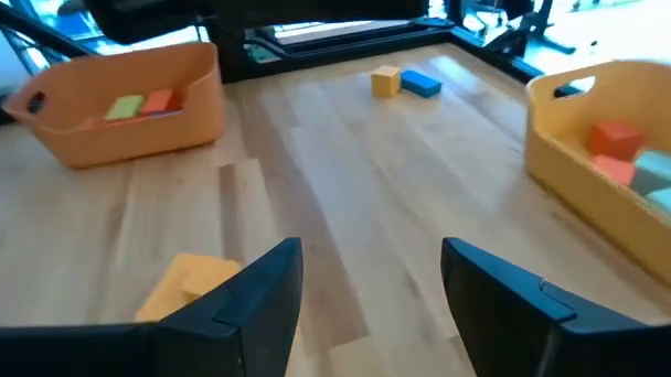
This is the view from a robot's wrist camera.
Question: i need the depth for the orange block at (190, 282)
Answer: Around 23.5cm.

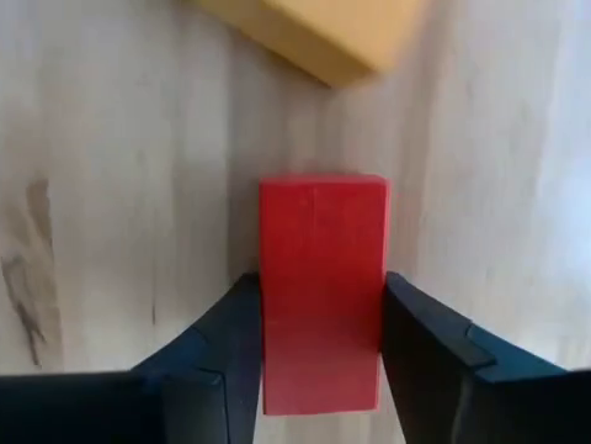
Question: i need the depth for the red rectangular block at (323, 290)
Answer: Around 9.2cm.

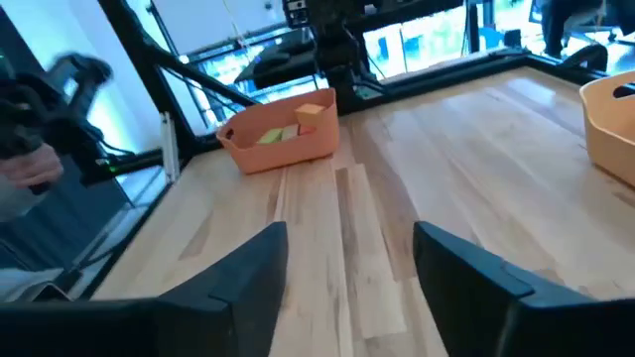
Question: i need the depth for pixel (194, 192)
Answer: Around 56.3cm.

